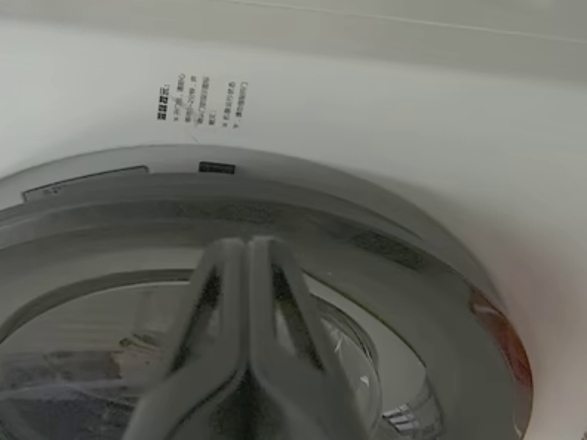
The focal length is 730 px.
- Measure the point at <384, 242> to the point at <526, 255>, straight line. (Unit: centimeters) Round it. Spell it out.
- Twelve centimetres
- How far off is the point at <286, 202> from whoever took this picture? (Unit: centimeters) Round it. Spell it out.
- Thirty-nine centimetres
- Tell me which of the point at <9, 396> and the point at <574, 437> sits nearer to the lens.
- The point at <9, 396>
